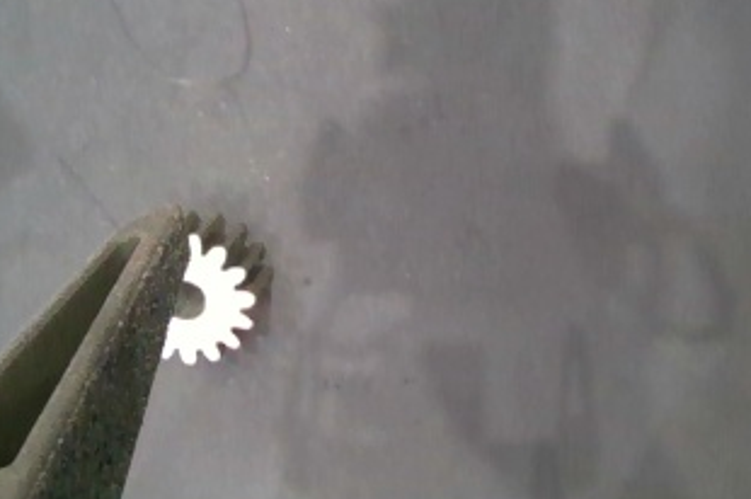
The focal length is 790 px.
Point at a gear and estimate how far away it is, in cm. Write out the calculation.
Location: (224, 274)
Edges: (206, 356), (234, 231)
Apparent span = √((234 - 206)² + (356 - 231)²) = 128 px
Real span ≈ 4.7 cm
Distance = focal length · real span / apparent span = 790 · 4.7 / 128 = 29.0 cm
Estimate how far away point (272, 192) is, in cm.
29.8
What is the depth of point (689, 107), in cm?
28.0
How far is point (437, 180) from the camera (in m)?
0.293
